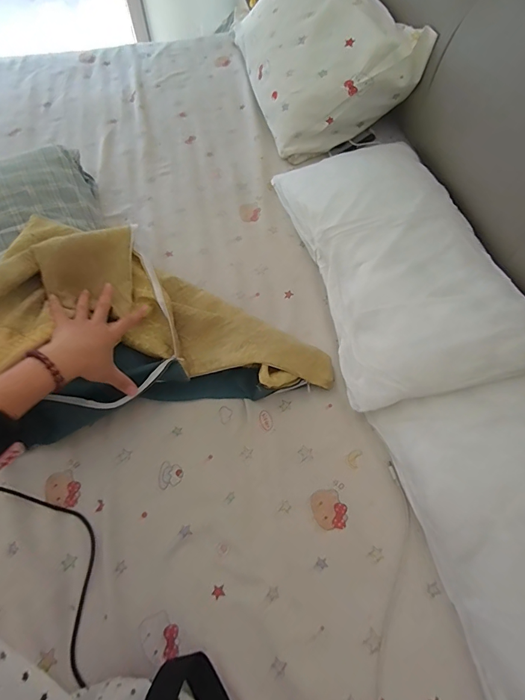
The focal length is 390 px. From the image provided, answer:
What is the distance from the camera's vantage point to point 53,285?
526 mm

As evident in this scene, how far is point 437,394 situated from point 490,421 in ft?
0.235

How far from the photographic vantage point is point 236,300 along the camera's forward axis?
717mm

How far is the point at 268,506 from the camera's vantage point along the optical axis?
22.60 inches

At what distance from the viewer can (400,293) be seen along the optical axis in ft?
1.981

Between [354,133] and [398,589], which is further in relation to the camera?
[354,133]

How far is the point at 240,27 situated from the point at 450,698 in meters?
1.376

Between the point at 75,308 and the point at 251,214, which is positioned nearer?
the point at 75,308

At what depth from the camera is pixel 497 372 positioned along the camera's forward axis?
54.1cm

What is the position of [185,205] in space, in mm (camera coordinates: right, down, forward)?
(-167, -315, 815)

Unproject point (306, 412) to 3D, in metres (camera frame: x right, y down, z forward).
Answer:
(0.071, 0.096, 0.633)

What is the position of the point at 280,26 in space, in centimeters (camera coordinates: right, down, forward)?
(4.1, -74.2, 82.1)

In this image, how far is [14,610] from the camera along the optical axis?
52.0 cm

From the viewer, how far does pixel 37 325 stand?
49.4cm

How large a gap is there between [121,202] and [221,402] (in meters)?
0.497

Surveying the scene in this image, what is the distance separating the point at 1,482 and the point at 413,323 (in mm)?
629

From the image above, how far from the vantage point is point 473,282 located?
587 millimetres

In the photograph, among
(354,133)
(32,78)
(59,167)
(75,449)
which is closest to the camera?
(75,449)

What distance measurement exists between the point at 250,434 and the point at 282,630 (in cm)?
24.2

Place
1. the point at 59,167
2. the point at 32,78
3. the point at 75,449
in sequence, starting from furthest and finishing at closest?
the point at 32,78
the point at 59,167
the point at 75,449

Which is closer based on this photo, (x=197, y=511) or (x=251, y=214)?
(x=197, y=511)

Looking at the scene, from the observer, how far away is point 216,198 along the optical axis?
0.823 m

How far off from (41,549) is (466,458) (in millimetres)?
573
